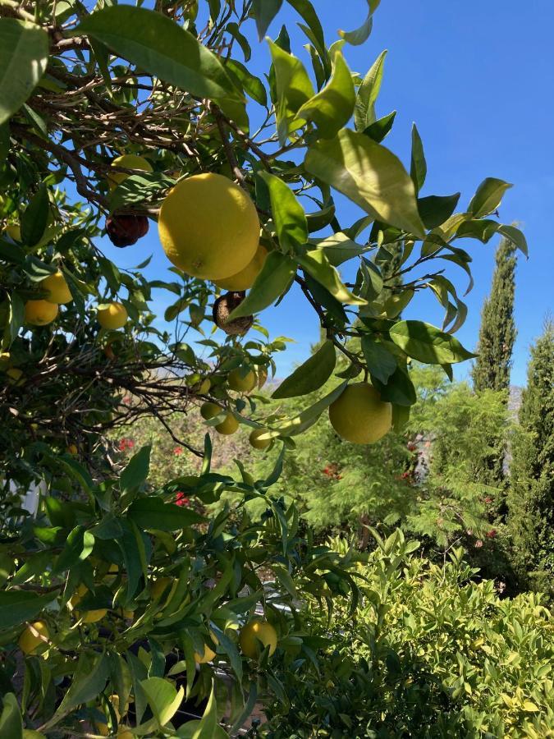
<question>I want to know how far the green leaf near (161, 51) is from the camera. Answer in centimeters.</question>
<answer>It's about 38.6 centimeters away.</answer>
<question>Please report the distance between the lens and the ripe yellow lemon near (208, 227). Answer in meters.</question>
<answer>Approximately 0.467 meters.</answer>
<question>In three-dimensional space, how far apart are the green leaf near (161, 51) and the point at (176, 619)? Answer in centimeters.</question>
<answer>The distance is about 45.3 centimeters.</answer>
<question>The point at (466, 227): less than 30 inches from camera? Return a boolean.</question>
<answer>true</answer>
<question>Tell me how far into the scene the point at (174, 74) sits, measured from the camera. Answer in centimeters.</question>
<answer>The point at (174, 74) sits about 38.8 centimeters away.</answer>
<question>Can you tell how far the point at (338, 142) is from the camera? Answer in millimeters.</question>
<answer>Around 424 millimeters.</answer>
